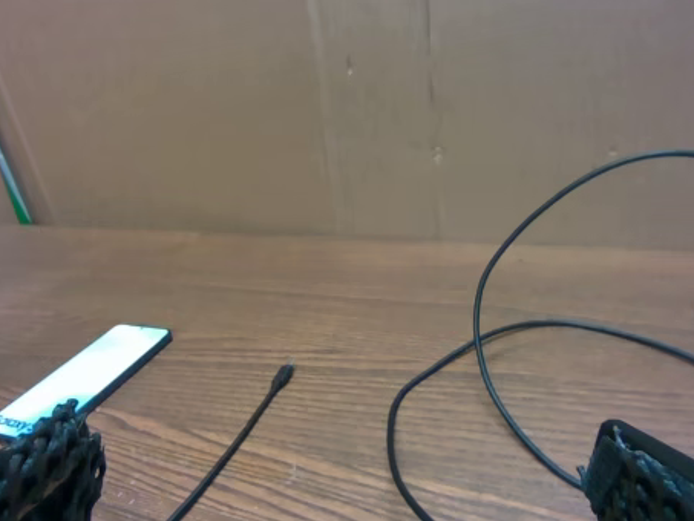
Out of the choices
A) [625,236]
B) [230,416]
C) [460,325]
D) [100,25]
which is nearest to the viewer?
[230,416]

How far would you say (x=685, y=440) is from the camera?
1.021ft

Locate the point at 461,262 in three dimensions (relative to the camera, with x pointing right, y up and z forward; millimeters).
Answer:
(135, -3, 581)

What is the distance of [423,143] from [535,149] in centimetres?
12.9

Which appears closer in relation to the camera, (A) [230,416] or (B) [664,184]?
(A) [230,416]

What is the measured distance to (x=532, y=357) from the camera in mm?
405

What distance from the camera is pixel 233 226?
0.788m

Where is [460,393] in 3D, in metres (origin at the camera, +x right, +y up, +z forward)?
(0.086, -0.101, 0.378)

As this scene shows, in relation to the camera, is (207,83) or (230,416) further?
(207,83)

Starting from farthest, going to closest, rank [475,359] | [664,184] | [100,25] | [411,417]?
[100,25] > [664,184] > [475,359] > [411,417]

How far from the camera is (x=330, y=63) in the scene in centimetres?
60.8

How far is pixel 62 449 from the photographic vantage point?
0.082 meters

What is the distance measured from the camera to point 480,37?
0.529 meters

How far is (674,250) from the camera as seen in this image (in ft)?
1.772

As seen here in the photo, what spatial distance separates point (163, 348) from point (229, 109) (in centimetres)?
36.5

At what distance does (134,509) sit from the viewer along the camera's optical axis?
1.041 feet

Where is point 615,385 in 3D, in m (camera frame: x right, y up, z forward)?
(0.199, -0.093, 0.364)

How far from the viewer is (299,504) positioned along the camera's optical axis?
30.5 cm

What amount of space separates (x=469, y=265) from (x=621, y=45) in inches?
10.57

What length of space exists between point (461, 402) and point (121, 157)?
28.24 inches

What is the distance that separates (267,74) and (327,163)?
13.8 centimetres

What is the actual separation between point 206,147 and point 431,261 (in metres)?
0.387

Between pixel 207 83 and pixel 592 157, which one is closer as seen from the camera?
pixel 592 157
